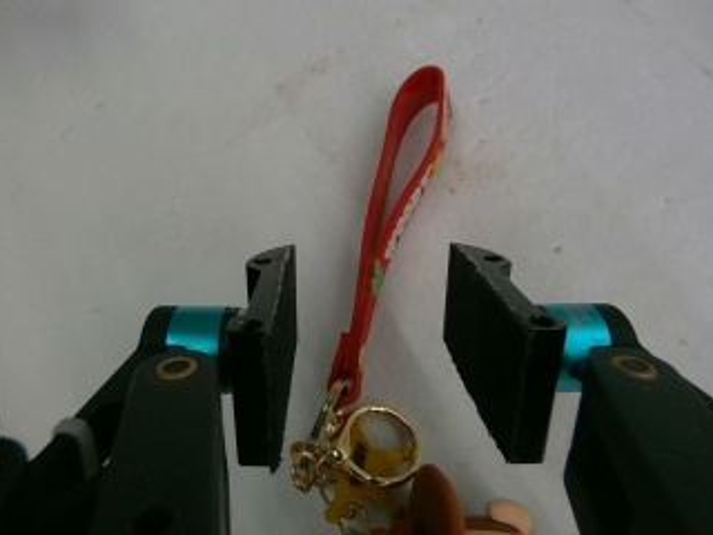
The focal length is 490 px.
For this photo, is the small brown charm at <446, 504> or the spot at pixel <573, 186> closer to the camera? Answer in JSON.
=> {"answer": "small brown charm at <446, 504>"}
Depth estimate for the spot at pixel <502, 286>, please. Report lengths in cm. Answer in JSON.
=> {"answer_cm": 8.7}
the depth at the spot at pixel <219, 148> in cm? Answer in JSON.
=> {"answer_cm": 17.2}
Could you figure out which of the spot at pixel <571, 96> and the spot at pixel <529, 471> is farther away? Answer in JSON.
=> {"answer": "spot at pixel <571, 96>"}
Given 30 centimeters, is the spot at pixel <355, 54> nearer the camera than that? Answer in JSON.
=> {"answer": true}
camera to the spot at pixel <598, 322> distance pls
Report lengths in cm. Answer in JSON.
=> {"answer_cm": 8.1}
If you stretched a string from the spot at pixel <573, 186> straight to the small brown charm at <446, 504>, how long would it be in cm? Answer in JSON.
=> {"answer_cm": 10.5}
